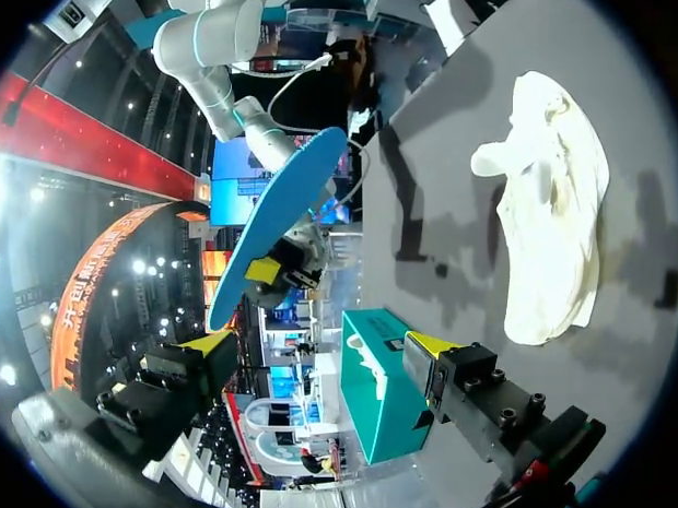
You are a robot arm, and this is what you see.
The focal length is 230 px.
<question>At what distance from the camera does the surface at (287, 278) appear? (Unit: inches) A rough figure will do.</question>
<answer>12 inches</answer>
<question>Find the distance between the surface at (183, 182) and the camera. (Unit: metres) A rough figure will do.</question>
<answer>4.78 metres</answer>
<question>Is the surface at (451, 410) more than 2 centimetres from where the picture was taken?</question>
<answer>Yep</answer>
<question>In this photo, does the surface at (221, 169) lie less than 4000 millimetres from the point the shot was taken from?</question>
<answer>Yep</answer>
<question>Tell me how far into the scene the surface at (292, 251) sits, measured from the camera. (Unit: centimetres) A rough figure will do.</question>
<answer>33 centimetres</answer>
